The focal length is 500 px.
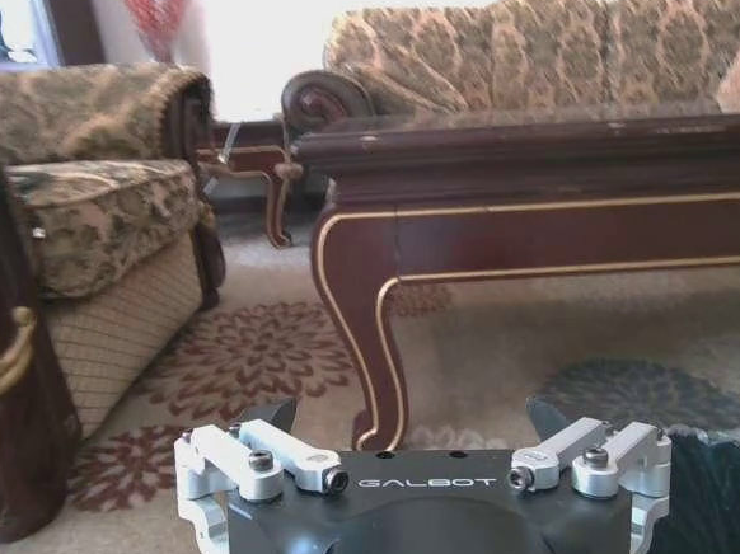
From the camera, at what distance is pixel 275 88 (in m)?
2.552

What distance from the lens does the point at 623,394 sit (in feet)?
3.002

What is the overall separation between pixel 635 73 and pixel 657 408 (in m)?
1.866

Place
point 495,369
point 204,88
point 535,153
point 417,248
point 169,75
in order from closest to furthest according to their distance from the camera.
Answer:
point 535,153, point 417,248, point 495,369, point 169,75, point 204,88

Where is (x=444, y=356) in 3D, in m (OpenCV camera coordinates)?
(0.165, 0.178, 1.106)

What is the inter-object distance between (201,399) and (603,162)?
830mm

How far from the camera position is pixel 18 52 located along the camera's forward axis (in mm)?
2221

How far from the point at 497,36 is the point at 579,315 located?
1.522 metres

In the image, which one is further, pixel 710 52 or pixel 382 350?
pixel 710 52

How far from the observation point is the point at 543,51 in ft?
7.242

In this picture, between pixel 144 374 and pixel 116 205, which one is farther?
pixel 144 374

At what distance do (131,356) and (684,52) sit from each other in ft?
8.084

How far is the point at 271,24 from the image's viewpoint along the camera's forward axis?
8.105ft

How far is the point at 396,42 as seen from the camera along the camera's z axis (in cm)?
219.6

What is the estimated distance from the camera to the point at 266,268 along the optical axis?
1.779 meters

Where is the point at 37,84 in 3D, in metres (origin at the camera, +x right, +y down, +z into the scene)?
(-0.811, -0.470, 1.249)

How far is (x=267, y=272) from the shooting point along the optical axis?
1747 mm
